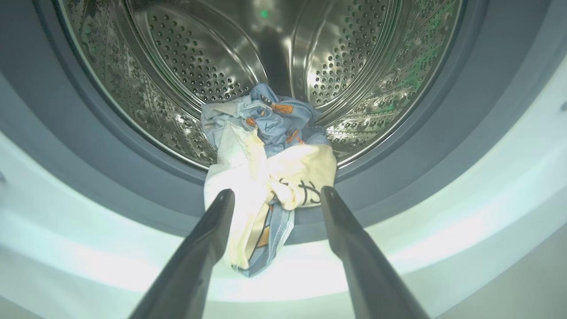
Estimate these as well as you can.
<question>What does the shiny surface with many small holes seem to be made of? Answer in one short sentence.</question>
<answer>It seems to be made of metal, probably stainless steel.</answer>
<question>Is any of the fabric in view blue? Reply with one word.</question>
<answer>Yes</answer>
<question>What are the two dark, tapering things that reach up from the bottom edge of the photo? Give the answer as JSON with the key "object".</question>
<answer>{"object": "gripper fingers"}</answer>
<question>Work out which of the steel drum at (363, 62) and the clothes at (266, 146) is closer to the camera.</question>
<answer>The clothes.</answer>
